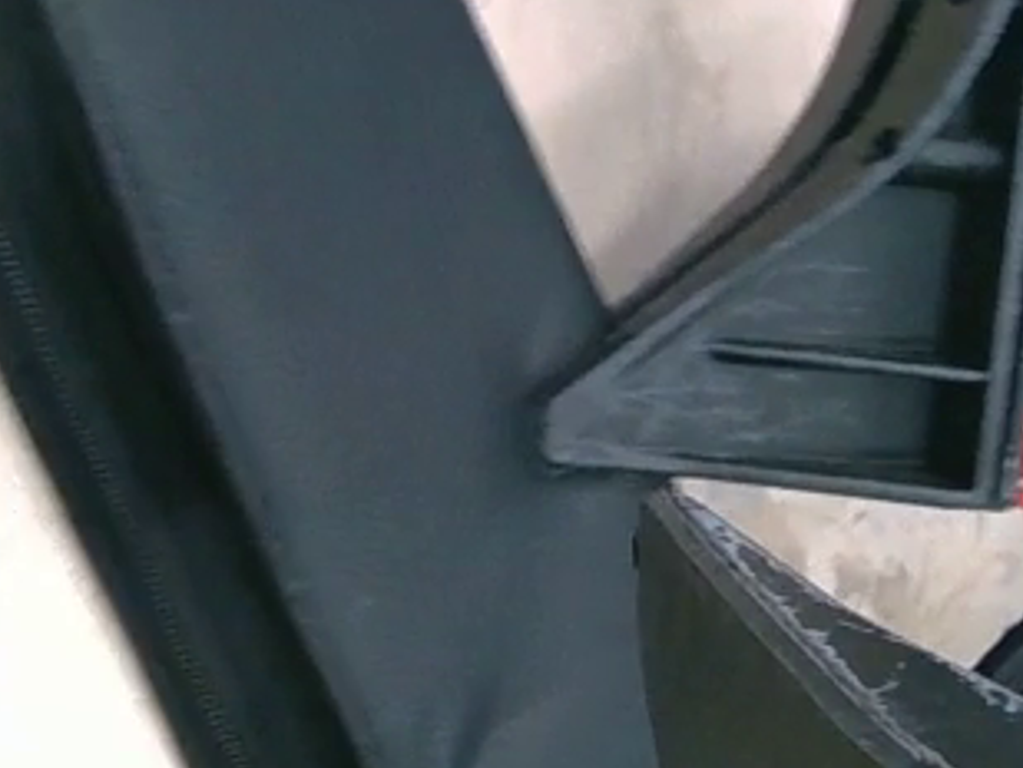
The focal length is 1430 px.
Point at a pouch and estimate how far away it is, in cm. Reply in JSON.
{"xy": [167, 44], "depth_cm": 22.9}
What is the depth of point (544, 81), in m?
0.320
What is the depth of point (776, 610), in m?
0.107
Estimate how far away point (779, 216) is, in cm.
25.9
